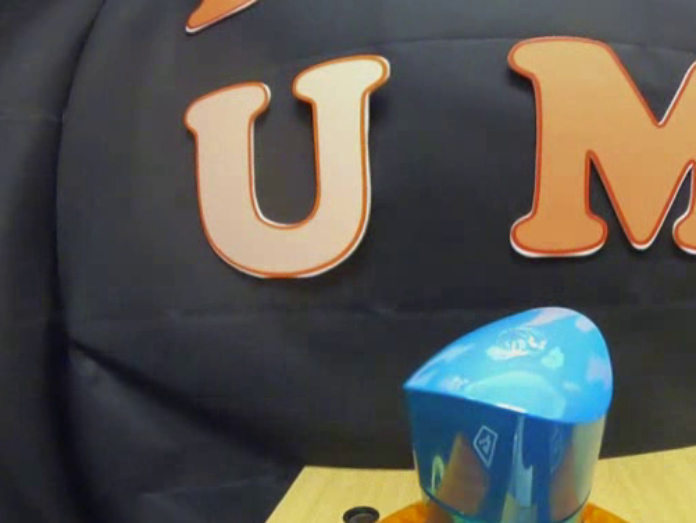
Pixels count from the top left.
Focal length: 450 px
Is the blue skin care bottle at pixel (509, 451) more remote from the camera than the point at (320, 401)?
No.
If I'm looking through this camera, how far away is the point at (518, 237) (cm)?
54.1 cm.
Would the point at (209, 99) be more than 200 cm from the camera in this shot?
No.
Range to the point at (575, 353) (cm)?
7.5 cm.
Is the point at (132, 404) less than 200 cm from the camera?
Yes.
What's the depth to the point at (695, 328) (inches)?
19.3 in.
